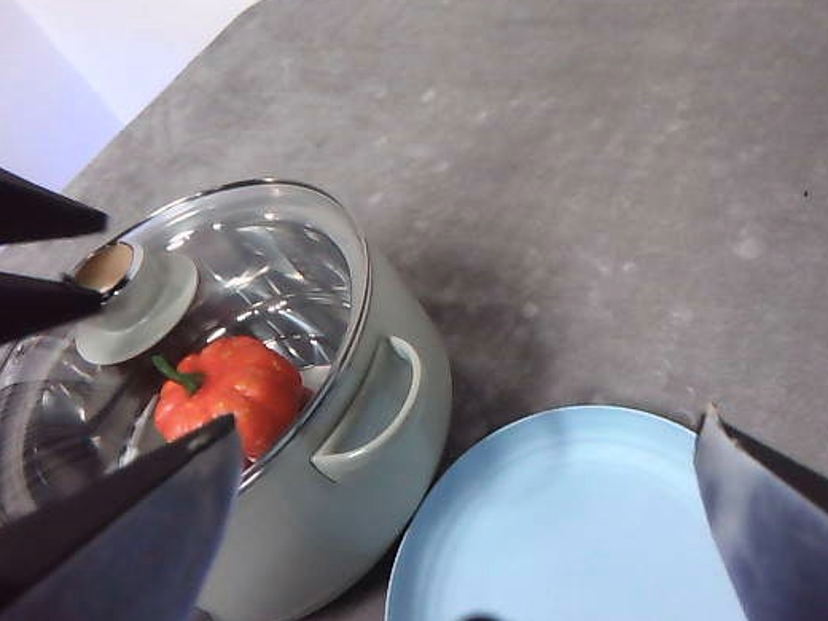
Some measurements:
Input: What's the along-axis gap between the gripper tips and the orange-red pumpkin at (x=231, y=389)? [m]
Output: 0.238
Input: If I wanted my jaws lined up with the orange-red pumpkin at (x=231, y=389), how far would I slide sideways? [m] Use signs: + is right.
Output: -0.132
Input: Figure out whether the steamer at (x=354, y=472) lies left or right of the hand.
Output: left
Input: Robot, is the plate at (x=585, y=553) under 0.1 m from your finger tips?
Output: No
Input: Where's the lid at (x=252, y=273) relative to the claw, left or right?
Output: left
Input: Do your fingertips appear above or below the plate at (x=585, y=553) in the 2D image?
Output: Above
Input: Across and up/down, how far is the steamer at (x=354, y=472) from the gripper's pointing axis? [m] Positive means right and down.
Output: -0.053, 0.125
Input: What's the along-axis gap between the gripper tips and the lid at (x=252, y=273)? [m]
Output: 0.348
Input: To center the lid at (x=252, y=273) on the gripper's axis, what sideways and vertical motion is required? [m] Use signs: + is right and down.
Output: -0.148, 0.092
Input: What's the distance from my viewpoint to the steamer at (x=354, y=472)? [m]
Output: 0.332
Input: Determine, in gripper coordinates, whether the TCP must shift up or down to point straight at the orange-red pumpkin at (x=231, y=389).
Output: down
